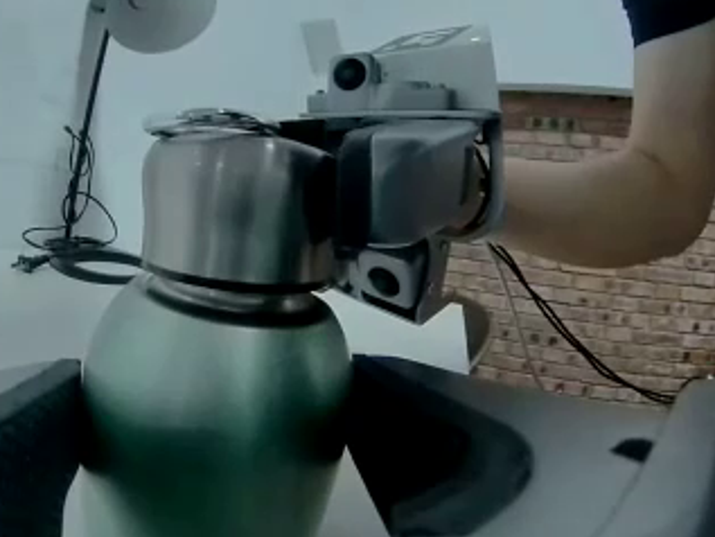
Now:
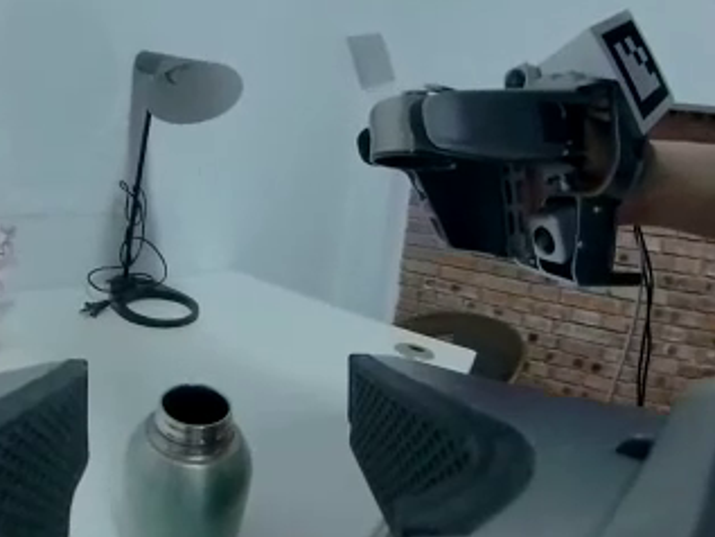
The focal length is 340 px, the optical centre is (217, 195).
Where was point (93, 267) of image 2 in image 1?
[30, 225]
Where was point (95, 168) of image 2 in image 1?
[37, 109]
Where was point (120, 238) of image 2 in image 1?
[63, 191]
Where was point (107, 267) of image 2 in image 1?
[46, 227]
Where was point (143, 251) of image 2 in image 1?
[89, 209]
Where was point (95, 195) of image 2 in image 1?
[36, 141]
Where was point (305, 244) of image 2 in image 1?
hidden
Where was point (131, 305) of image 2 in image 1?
[77, 263]
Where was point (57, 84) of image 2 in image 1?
[2, 10]
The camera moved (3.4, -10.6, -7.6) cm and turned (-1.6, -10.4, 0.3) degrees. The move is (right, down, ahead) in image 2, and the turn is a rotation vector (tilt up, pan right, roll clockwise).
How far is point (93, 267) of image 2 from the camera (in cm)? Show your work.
In image 1: (30, 225)
Lens distortion: too large to triangulate
Estimated depth ≈ 65.7 cm
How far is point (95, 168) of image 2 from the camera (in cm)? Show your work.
In image 1: (37, 109)
Lens distortion: too large to triangulate
Estimated depth ≈ 64.8 cm
